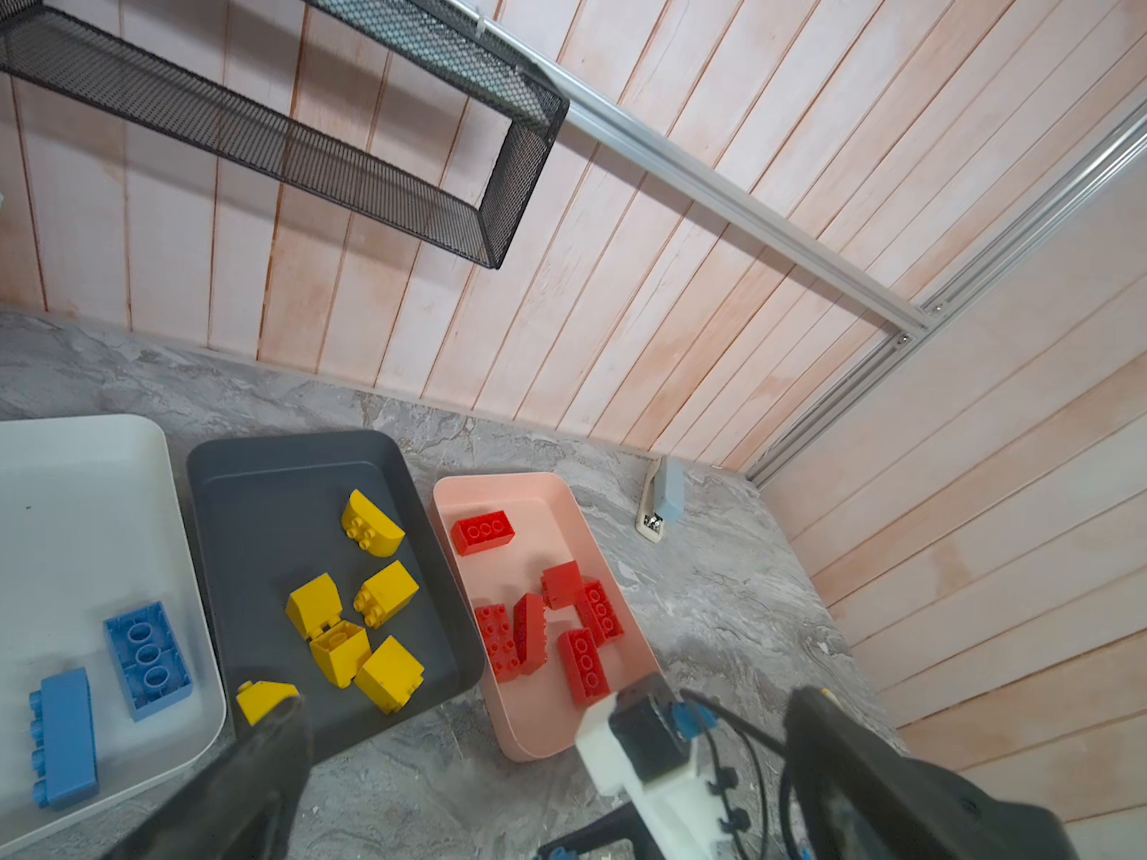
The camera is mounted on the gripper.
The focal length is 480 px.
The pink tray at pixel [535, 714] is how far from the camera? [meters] Around 0.45 meters.
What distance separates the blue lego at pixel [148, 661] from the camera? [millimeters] Around 329 millimeters.
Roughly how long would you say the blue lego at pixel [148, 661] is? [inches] Around 3 inches.
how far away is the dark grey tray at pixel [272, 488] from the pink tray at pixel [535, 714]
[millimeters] Around 321 millimeters.
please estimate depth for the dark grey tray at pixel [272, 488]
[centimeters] Around 46 centimeters.
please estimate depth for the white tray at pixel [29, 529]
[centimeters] Around 35 centimeters.
